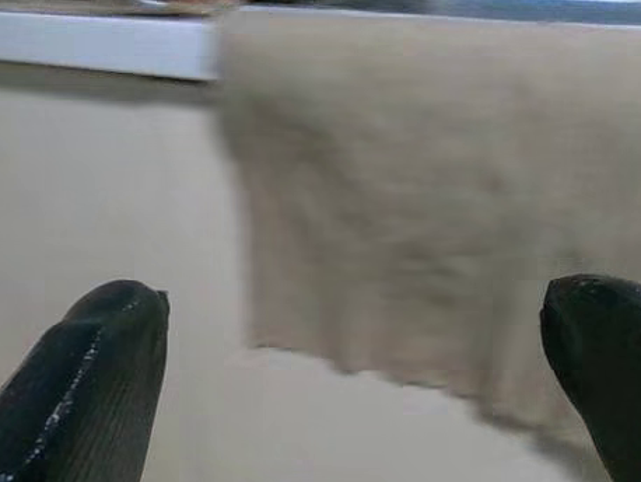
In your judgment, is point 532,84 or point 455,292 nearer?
point 532,84

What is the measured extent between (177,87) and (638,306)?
1.192 feet

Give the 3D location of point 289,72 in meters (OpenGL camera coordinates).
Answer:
(-0.019, 0.101, -0.337)

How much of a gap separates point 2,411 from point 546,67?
29.6 cm

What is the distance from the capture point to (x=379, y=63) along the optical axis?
1.051 ft

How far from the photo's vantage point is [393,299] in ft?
1.237

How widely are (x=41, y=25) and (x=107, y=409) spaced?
0.434 metres

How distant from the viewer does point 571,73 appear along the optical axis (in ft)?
0.939

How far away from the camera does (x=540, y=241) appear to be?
0.313m

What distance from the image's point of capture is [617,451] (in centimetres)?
8.3

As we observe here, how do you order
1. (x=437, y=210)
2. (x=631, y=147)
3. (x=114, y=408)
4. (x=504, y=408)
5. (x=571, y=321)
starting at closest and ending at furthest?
1. (x=114, y=408)
2. (x=571, y=321)
3. (x=631, y=147)
4. (x=437, y=210)
5. (x=504, y=408)

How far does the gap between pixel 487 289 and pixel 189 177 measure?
0.230 metres

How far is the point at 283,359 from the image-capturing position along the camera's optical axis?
0.467 m

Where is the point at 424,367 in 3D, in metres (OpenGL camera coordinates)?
(0.074, -0.090, -0.399)

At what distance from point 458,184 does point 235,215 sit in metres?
0.176

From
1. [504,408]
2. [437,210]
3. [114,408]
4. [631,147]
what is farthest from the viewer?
[504,408]

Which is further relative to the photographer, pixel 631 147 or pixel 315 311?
pixel 315 311

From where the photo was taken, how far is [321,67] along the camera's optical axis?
331mm

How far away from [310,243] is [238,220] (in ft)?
0.216

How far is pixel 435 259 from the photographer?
34.5cm

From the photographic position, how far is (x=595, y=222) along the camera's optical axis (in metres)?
0.298

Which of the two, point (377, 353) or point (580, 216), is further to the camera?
point (377, 353)

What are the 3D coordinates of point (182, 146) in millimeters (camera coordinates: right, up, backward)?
(-101, 69, -412)
